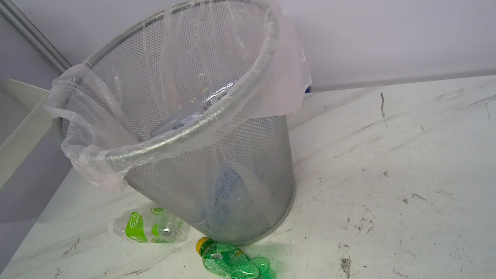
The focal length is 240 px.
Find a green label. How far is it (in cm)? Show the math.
Position in the image: (135, 226)
Edges: (131, 213), (137, 241)
Span in the image = √((137 − 131)² + (241 − 213)²) = 29 px
True span ≈ 5.1 cm
Depth = focal length × true span / span in the image = 240 × 5.1 / 29 = 42.2 cm
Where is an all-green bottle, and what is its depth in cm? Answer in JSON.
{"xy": [227, 261], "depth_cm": 36.8}
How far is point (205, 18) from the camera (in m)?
0.34
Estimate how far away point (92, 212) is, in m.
0.58
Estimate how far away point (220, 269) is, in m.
0.36
